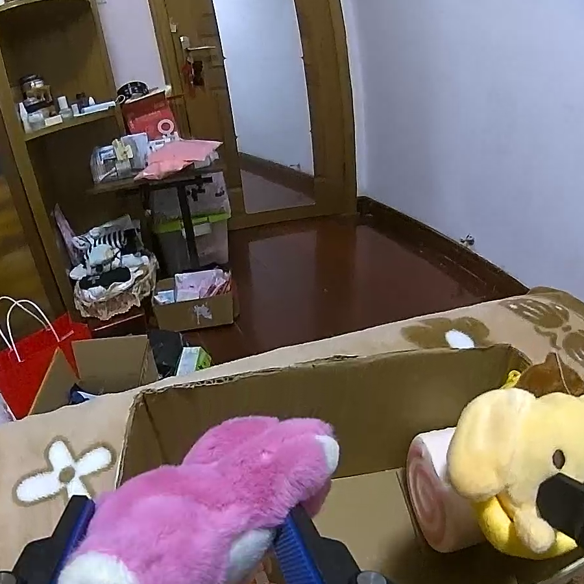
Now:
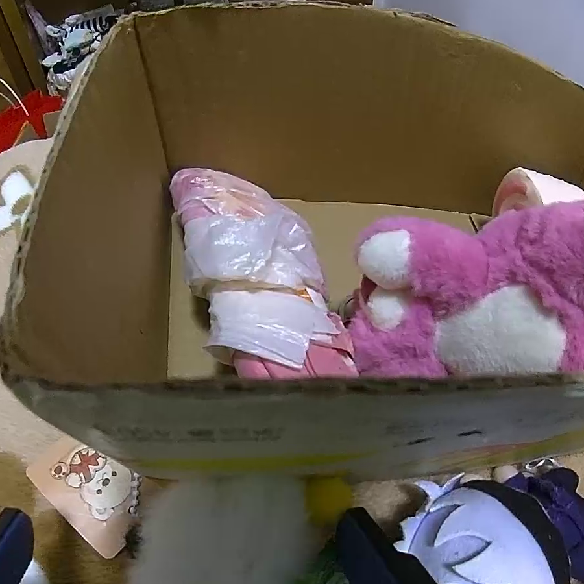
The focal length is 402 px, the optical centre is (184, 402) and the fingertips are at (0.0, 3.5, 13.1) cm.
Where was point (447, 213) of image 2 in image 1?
[379, 474]
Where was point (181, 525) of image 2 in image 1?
out of view
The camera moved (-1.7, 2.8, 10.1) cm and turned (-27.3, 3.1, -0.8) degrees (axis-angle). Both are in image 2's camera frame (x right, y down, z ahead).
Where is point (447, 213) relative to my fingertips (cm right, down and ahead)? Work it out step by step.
Same point in image 1: (379, 474)
Lens distortion: too large to triangulate
Depth: about 16.6 cm
Right of the camera: about 14.3 cm
Down from the camera: about -10.3 cm
Offset = (right, down, depth) - fingertips = (14.3, -10.3, 16.6) - (0.0, 3.5, 13.1) = (14.3, -13.8, 3.5) cm
Between the fingers? no
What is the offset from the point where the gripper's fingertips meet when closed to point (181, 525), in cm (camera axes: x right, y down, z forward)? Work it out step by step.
Same point in image 1: out of view, so can't triangulate
Depth: about 10.3 cm
Right of the camera: about -0.1 cm
Down from the camera: about 3.3 cm
Offset = (right, down, depth) - fingertips = (-0.1, 3.3, 10.3) - (0.0, 3.5, 13.1) = (-0.1, -0.2, -2.8) cm
Between the fingers? maybe
